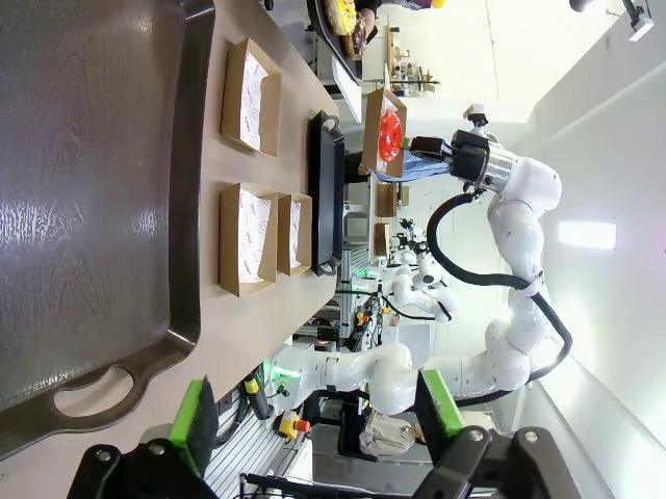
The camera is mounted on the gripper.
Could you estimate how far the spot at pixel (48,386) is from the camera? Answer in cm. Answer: Estimated at 20 cm.
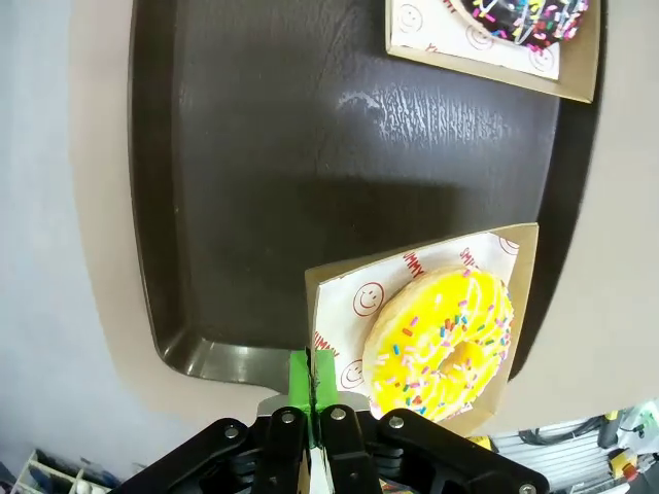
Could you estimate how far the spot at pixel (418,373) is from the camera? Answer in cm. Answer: Estimated at 16 cm.
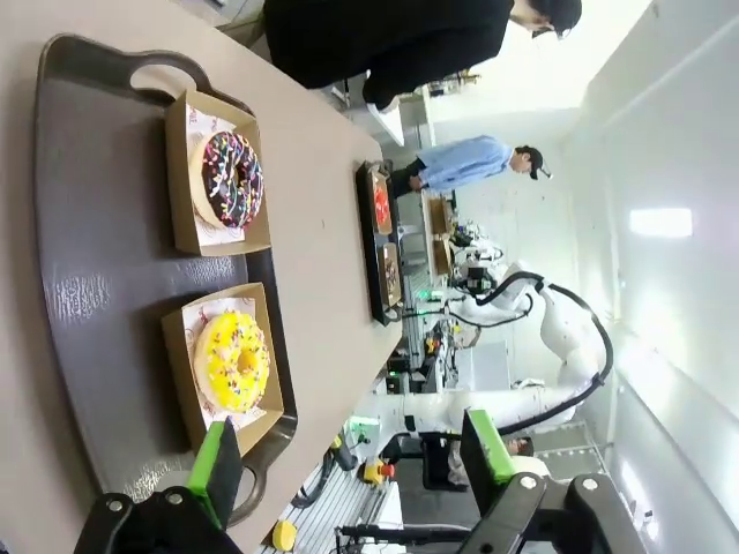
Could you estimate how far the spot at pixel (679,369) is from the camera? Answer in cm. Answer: Estimated at 237 cm.
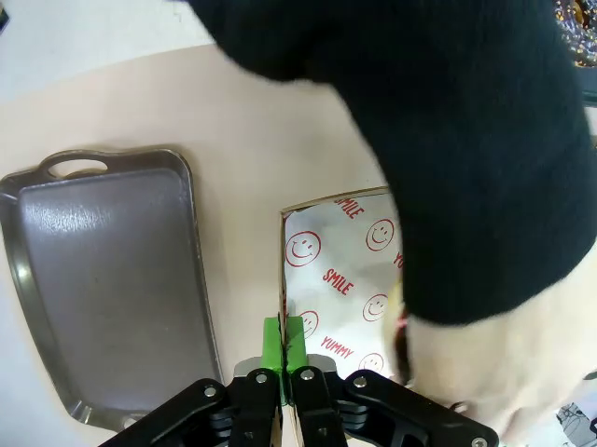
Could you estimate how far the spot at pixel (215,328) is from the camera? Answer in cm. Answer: Estimated at 37 cm.
